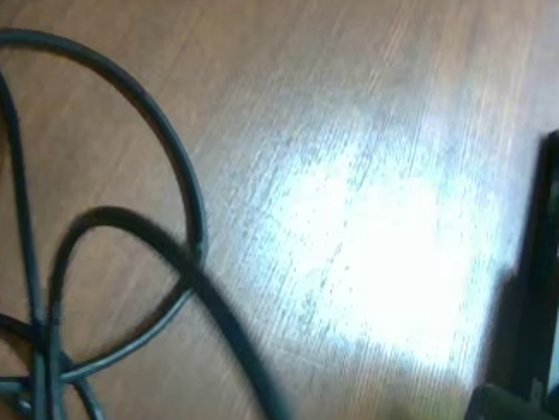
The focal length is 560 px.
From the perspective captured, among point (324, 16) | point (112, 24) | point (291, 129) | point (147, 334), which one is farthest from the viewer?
point (324, 16)

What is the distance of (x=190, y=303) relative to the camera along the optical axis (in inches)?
10.10

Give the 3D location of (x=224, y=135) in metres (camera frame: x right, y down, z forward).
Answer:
(-0.029, -0.039, 0.288)

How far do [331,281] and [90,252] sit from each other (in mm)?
124

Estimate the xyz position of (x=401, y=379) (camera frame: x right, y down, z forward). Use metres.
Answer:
(0.063, 0.089, 0.300)

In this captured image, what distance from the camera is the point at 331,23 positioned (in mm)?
342

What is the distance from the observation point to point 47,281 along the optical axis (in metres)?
0.23

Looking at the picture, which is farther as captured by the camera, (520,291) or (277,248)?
(520,291)

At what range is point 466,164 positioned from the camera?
0.36 meters

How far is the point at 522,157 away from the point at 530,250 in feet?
0.21

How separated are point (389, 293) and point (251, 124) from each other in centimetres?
11.8

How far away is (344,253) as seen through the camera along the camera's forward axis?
0.997 feet

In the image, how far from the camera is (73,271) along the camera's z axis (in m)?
0.23

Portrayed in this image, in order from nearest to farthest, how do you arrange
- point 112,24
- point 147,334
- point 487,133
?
point 147,334 < point 112,24 < point 487,133

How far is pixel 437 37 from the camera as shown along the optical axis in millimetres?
382

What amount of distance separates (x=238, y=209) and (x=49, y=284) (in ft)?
0.32

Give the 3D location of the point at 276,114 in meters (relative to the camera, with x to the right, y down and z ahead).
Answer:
(-0.003, -0.052, 0.306)

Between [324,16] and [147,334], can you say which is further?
[324,16]

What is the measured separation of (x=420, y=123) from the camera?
0.35 meters

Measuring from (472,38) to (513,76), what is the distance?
4.1cm

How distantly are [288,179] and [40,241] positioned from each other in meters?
0.13

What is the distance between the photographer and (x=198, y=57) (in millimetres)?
293

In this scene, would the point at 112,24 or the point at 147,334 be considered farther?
the point at 112,24
